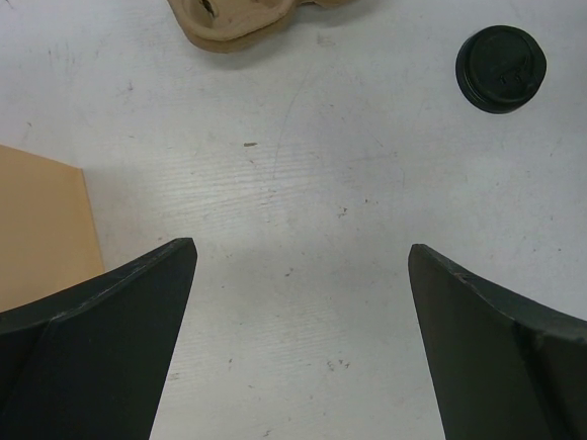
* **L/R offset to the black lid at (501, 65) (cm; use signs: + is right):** 19.3
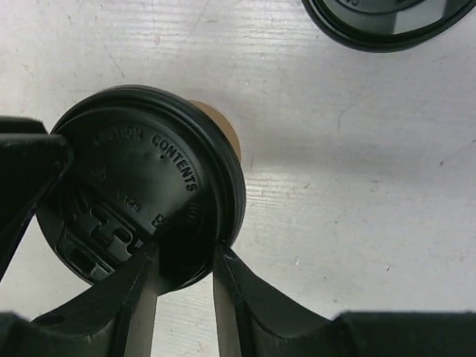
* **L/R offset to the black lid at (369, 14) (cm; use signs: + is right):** 8.5
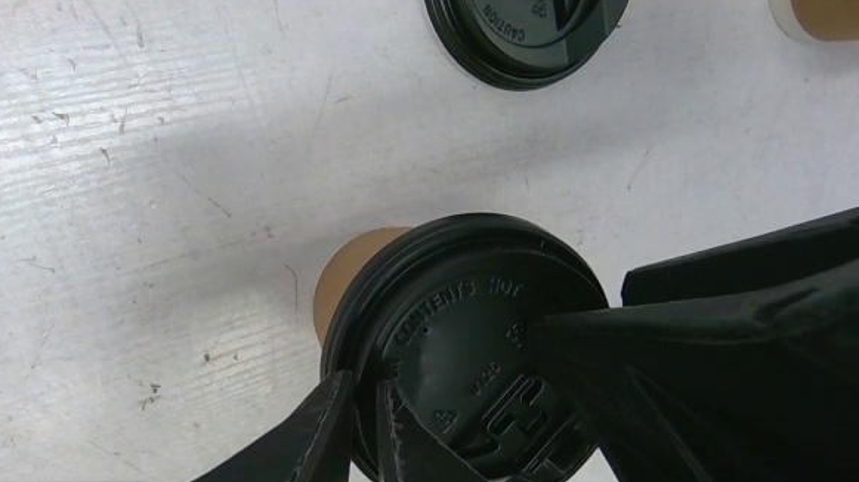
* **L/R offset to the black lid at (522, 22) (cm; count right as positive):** 5.8
